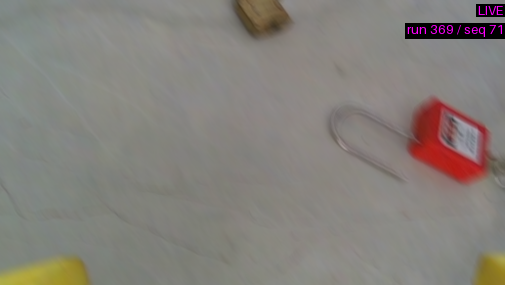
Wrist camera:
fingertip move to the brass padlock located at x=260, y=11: left by 11 mm, then up by 34 mm, then forward by 186 mm
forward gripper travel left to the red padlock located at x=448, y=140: 149 mm
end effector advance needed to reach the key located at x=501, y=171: 160 mm
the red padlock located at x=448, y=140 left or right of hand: right
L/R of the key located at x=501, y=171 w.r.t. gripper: right
